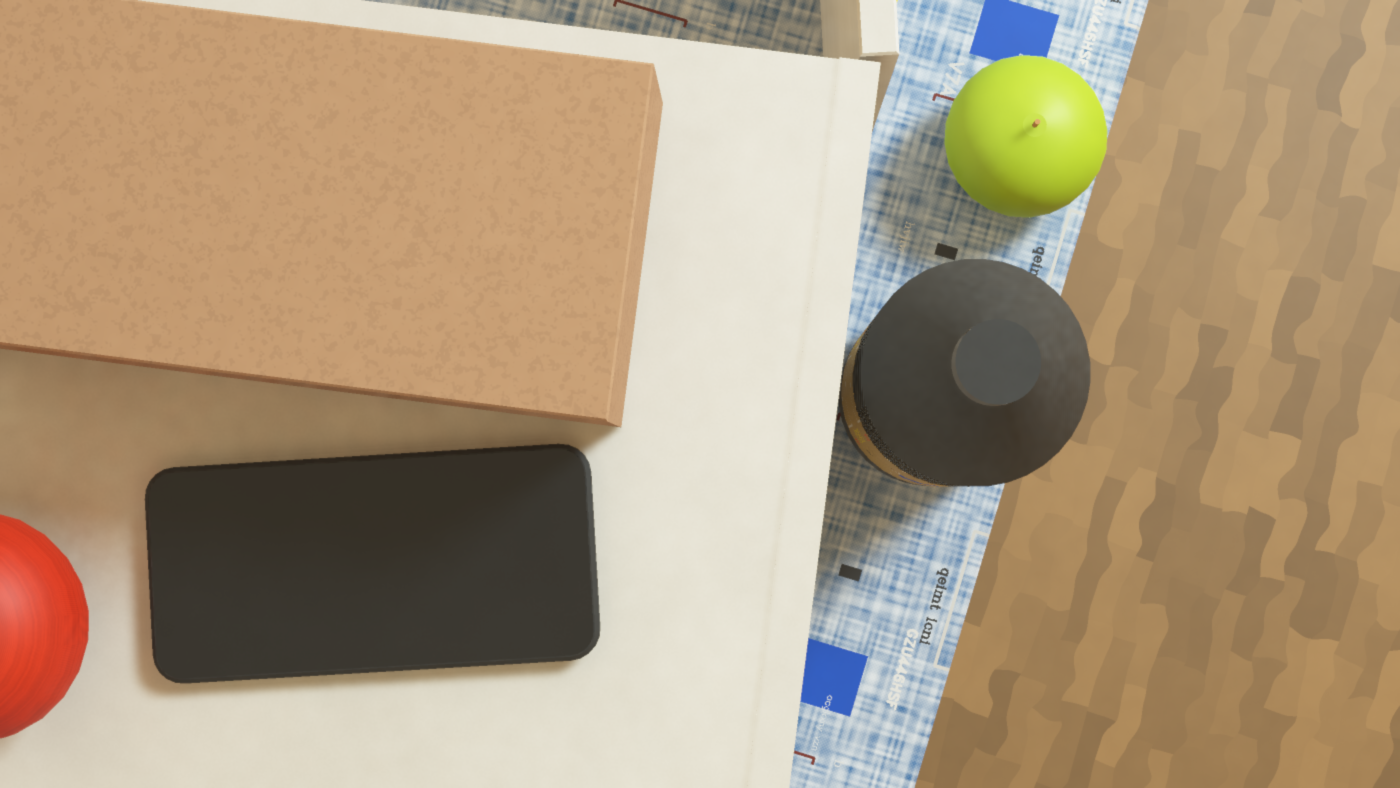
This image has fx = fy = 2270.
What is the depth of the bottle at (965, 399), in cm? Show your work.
Actual size ~ 8.7 cm
Edges: (965, 259), (965, 486)
Apparent size = 486 - 259 = 227 px
Distance = focal length * actual size / apparent size = 2270 * 8.7 / 227 = 87.0 cm
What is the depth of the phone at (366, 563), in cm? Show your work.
Actual size ~ 15.6 cm
Edges: (149, 576), (595, 550)
Apparent size = sqrt((595 - 149)**2 + (576 - 550)**2) = 447 px
Distance = focal length * actual size / apparent size = 2270 * 15.6 / 447 = 79.2 cm
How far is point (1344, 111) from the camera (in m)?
1.867
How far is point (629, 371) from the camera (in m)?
0.802
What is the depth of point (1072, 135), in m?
1.043
